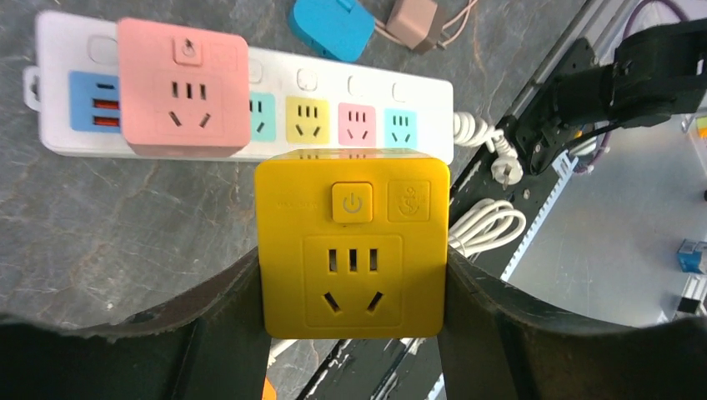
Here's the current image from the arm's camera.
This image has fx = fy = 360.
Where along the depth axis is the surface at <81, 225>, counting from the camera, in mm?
~229 millimeters.
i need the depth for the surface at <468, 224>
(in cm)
~36.1 centimeters.
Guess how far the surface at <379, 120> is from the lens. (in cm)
~29.8 centimeters.
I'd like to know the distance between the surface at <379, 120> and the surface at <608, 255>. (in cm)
~43.4 centimeters.
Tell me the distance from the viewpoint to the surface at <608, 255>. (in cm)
~51.8 centimeters.
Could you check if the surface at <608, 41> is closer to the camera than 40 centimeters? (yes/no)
No.
